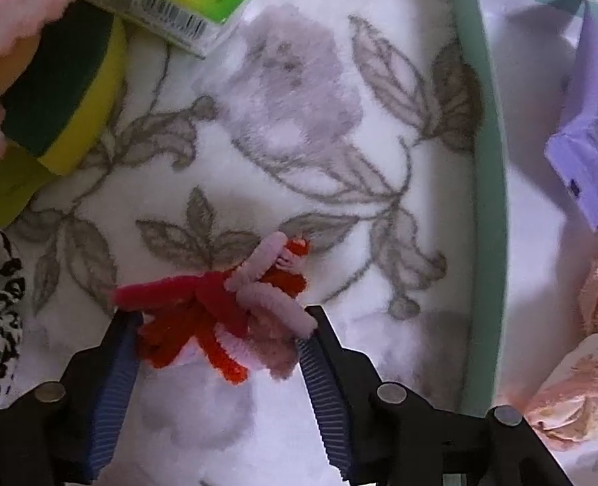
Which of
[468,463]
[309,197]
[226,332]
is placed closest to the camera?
[468,463]

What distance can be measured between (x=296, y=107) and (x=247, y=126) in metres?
0.020

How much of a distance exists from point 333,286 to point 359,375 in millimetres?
57

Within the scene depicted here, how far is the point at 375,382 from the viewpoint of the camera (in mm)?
89

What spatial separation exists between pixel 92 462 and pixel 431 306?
0.122 metres

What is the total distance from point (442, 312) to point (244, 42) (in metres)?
0.133

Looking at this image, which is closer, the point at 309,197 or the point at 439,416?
the point at 439,416

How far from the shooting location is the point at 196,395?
13.8 cm

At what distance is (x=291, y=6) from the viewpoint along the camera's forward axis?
0.515 feet

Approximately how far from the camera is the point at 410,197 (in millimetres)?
150

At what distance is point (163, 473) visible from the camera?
5.24 inches

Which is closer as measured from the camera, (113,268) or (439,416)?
(439,416)

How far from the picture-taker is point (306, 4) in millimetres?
157

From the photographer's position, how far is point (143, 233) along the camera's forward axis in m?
0.144

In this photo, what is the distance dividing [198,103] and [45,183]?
0.072 meters

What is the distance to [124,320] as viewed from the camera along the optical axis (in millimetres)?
102

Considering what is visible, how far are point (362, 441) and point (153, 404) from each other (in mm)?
93

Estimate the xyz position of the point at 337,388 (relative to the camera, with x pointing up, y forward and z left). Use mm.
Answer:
(-32, 86, -9)

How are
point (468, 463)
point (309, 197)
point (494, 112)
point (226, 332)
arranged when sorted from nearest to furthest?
point (468, 463)
point (226, 332)
point (494, 112)
point (309, 197)

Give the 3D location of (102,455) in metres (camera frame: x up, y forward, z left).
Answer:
(-0.045, 0.068, 0.037)

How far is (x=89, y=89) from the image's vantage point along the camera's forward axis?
121 mm

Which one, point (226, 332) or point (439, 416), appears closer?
point (439, 416)

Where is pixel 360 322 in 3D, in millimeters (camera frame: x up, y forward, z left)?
(-28, 144, -23)
